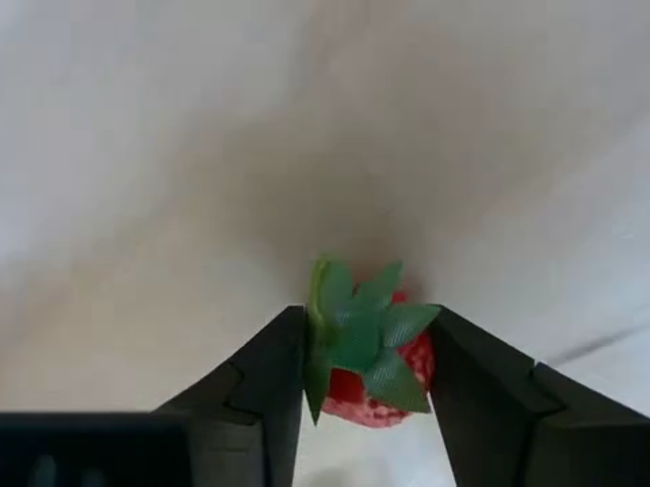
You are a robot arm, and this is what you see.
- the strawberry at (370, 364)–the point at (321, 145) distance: 2.0 inches
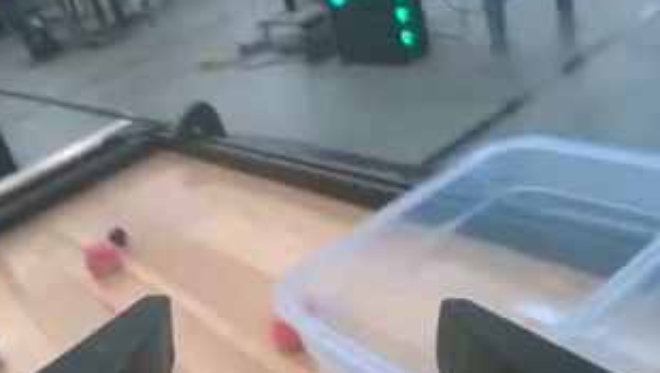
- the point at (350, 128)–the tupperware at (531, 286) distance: 98.7 inches
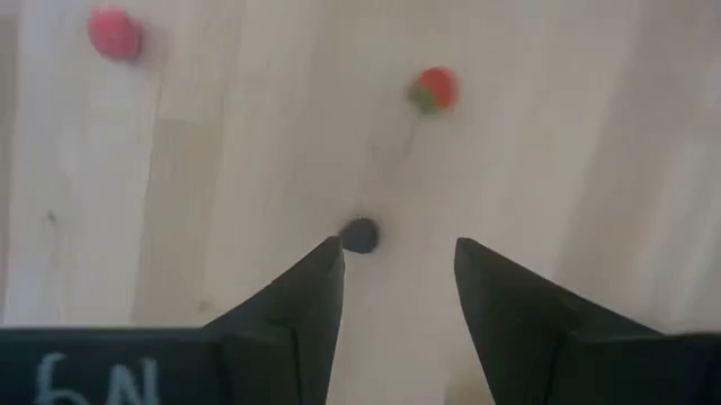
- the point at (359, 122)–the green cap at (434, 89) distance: 2.0 inches
